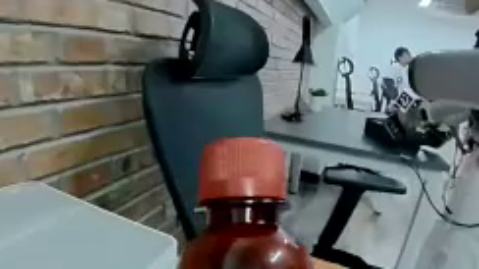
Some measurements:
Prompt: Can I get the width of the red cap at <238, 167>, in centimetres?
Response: Around 1.8 cm.

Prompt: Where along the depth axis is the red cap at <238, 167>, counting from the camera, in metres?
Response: Around 0.087 m.

